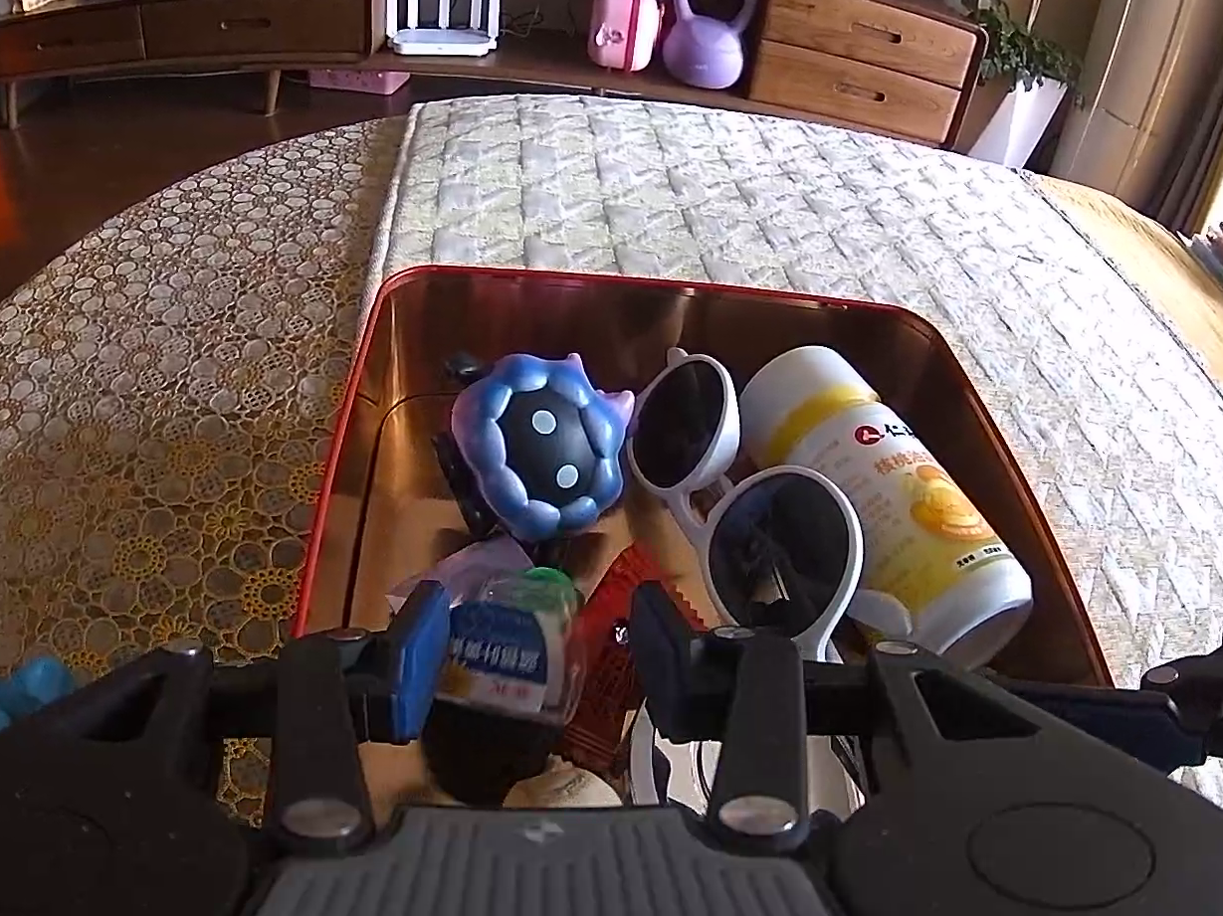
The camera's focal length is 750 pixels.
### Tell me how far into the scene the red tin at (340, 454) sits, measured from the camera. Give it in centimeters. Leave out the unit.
16.2

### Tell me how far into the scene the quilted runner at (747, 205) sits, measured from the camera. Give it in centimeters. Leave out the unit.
40.2

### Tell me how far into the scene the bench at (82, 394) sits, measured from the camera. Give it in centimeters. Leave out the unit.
26.0

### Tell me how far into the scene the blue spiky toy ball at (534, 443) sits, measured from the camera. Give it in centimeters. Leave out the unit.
18.3

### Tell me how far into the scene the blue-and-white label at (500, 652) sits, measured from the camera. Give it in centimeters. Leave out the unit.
13.9

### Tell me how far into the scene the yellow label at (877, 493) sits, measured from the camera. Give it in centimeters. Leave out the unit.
17.7

